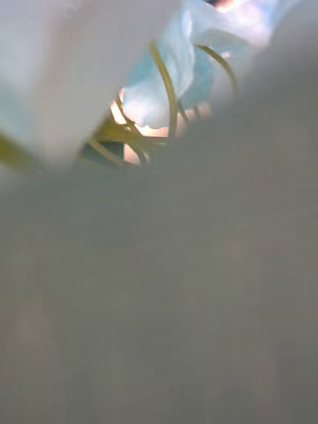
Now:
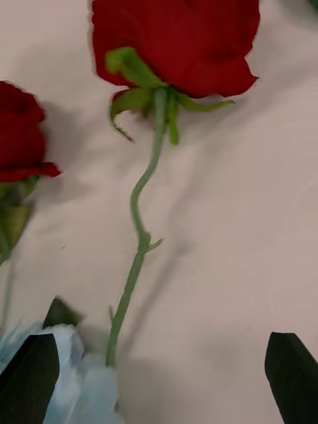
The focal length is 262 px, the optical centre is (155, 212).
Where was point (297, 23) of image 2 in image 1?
out of view
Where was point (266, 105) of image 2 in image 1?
out of view
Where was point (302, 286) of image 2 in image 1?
out of view
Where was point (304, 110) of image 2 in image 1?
out of view
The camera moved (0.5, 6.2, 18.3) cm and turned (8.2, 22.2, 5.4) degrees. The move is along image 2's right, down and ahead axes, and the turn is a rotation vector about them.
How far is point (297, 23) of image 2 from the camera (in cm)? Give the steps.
Same point in image 1: out of view, so can't triangulate
Estimated depth: about 14.8 cm
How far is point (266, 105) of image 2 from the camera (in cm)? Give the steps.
Same point in image 1: out of view, so can't triangulate
Estimated depth: about 15.3 cm
